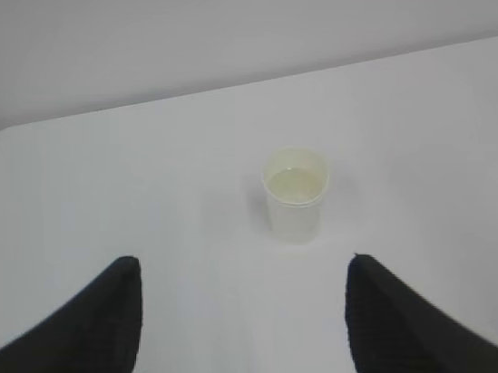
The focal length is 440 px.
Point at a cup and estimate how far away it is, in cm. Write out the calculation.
Location: (296, 174)
Endpoints: (282, 240), (301, 149)
Size in the image = sqrt((301 - 282)^2 + (240 - 149)^2) = 93 px
Actual size ≈ 10.0 cm
Distance = focal length * actual size / size in the image = 440 * 10.0 / 93 = 47.3 cm
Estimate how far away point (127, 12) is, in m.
0.582
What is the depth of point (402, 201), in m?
0.507
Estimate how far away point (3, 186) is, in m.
0.585
